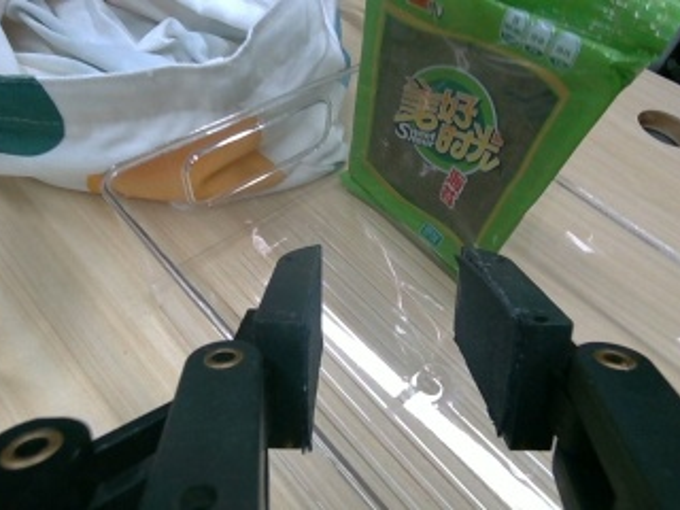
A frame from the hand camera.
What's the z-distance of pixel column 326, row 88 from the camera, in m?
0.260m.
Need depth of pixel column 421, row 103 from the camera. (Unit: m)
Roughly 0.207m from the viewpoint.
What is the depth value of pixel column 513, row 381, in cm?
Around 7.5cm.
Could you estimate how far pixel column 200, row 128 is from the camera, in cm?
20.6cm or so.
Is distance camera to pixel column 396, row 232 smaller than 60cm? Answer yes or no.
Yes
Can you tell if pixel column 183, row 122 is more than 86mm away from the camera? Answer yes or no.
Yes
